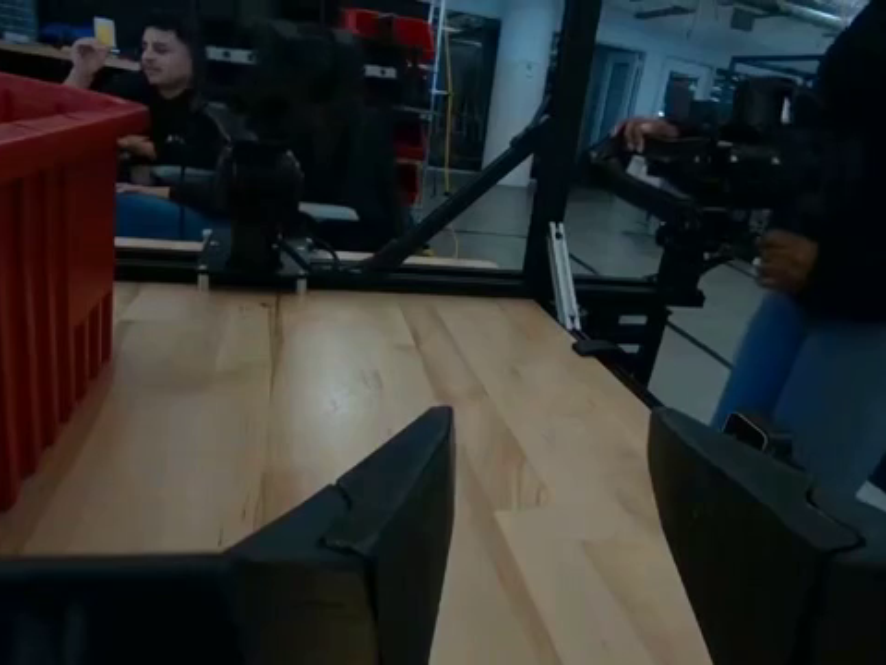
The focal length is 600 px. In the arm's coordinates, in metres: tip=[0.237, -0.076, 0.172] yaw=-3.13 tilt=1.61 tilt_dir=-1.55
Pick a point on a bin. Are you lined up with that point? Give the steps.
Bin: at (10, 135)
Going straight down, the gripper lands: below the image
Offset right in the image ≈ -0.221 m
Offset up in the image ≈ 0.160 m
Image right, in the arm's axes = (cos(yaw), sin(yaw)) = (cos(-3.13), sin(-3.13)) = (-1.000, -0.012)
Image up, in the arm's axes = (-sin(yaw), cos(yaw)) = (0.012, -1.000)
Move = offset right · image right + offset up · image up = -0.221 · (-1.000, -0.012) + 0.160 · (0.012, -1.000) = (0.223, -0.157) m
New position = tip + move = (0.237, -0.076) + (0.223, -0.157) = (0.460, -0.233) m
Distance to move = √(0.223² + (-0.157)²) = 0.273 m
Lined up (within 0.02 m)? 0.273 ≥ 0.02, so no
